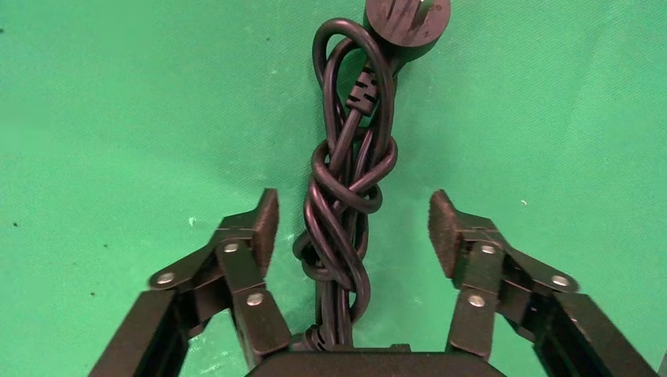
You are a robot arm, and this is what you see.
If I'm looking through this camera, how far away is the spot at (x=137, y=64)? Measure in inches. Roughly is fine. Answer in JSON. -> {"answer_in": 7}
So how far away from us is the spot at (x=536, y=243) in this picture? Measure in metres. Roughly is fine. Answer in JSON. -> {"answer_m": 0.20}
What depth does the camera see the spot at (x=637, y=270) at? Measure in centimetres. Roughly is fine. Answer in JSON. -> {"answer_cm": 21}
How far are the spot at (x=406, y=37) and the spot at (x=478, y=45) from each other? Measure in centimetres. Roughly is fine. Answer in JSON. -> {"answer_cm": 6}
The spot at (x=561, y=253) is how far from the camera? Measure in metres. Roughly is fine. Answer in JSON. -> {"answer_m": 0.21}
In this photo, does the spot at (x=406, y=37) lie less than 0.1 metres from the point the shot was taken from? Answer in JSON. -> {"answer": false}
